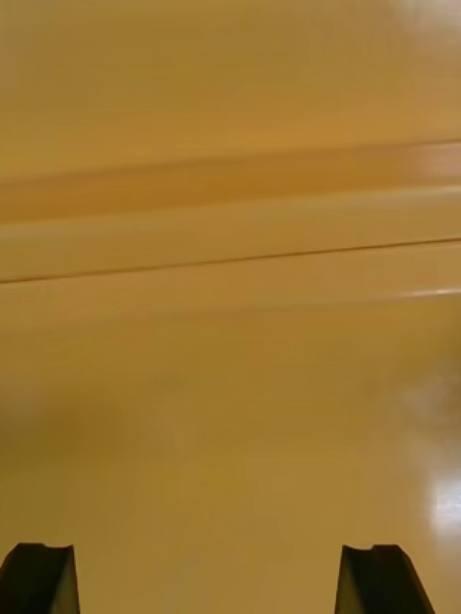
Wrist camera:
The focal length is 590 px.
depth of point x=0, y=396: 23.4 centimetres.
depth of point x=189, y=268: 15.3 centimetres.
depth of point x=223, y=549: 26.1 centimetres.
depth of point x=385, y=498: 25.7 centimetres.
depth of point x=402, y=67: 19.9 centimetres.
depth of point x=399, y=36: 19.6 centimetres.
